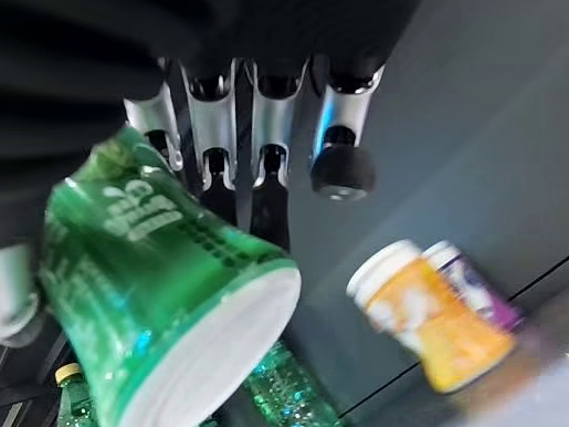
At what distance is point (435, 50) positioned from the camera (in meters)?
0.39

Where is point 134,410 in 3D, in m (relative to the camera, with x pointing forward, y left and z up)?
(0.066, 0.031, -0.040)

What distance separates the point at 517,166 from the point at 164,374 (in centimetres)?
34.8

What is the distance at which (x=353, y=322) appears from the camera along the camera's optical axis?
40.4cm

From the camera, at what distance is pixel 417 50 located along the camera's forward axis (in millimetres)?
402

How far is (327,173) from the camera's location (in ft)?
0.37

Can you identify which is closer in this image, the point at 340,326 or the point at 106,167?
the point at 106,167

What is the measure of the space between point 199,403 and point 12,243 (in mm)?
59

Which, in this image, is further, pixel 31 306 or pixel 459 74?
pixel 459 74

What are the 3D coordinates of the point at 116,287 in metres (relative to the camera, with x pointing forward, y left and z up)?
(0.073, 0.037, -0.016)

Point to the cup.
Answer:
[162,289]

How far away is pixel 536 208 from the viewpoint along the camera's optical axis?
1.029 ft

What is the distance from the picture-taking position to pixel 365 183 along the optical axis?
110 millimetres

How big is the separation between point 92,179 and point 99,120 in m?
0.04

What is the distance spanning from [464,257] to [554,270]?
63 millimetres

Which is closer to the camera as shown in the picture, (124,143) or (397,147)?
(124,143)

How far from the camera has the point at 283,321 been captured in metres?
0.10

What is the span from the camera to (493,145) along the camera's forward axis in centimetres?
34.2
